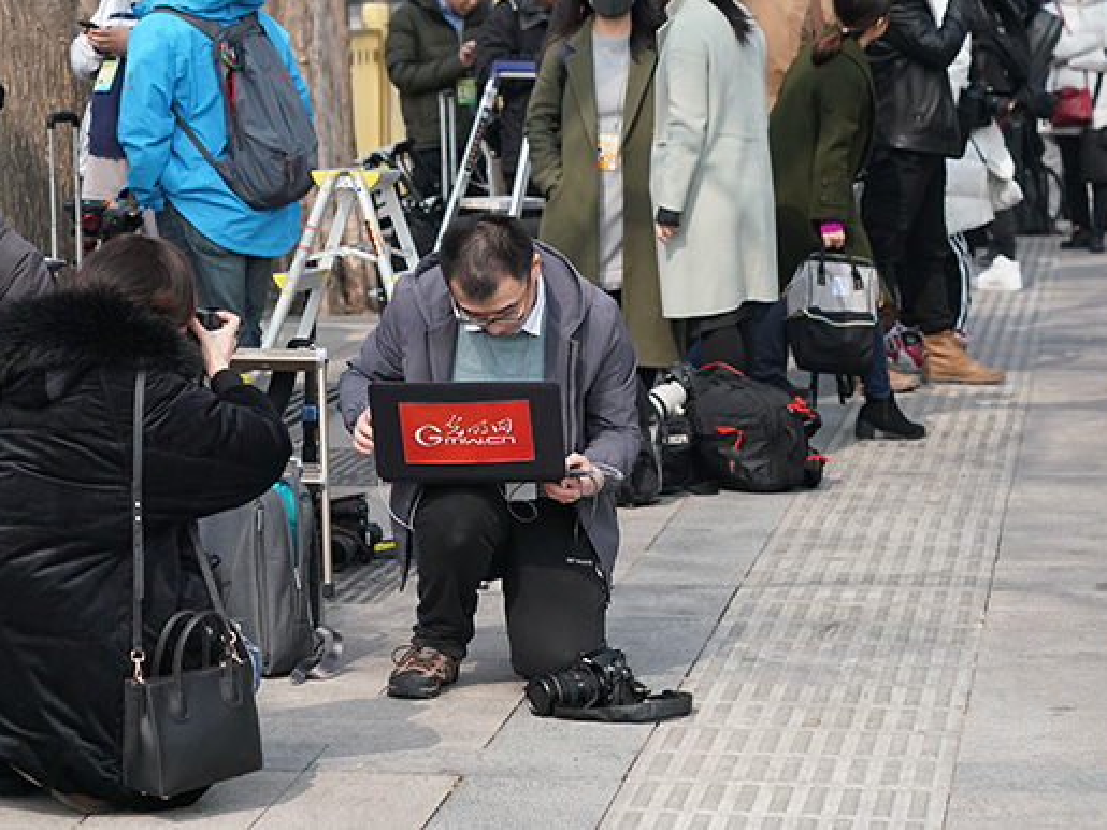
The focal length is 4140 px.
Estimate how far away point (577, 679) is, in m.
9.74
